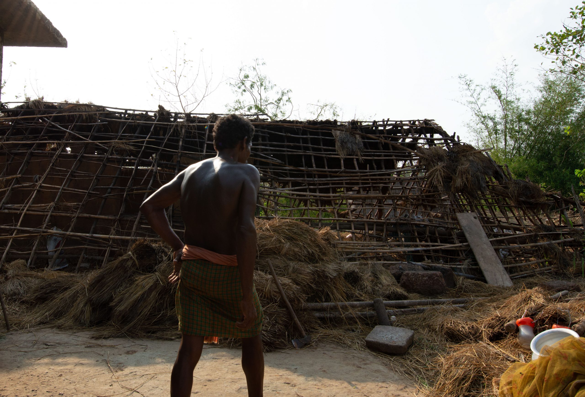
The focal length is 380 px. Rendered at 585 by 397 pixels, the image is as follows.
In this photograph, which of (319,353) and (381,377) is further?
(319,353)

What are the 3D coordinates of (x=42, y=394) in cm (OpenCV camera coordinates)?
(-148, 116, 224)

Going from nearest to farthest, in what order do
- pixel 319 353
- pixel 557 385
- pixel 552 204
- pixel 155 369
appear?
pixel 557 385 → pixel 155 369 → pixel 319 353 → pixel 552 204

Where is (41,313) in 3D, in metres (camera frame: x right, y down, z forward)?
(-2.70, 1.24, 4.08)

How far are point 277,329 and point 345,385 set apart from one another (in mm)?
968

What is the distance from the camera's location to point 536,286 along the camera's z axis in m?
5.19

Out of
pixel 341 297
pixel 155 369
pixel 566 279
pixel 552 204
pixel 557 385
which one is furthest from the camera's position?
pixel 552 204

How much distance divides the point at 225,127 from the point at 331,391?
1807 millimetres

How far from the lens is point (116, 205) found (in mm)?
6445

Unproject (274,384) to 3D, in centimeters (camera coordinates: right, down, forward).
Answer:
(-12, 125, 255)

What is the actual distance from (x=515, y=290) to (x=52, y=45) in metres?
5.96

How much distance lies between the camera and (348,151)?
24.7ft

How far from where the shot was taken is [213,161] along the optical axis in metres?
1.99

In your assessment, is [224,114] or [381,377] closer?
[381,377]

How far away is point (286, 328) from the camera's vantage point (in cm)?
354

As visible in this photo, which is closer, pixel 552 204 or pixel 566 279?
pixel 566 279

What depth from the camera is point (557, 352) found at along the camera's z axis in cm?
175

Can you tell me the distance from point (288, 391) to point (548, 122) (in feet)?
63.1

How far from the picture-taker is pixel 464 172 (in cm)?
689

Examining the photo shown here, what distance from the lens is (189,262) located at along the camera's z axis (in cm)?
189

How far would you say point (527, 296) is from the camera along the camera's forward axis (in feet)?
11.7

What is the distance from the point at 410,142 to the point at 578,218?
455 cm

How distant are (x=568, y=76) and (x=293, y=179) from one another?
15.0 m
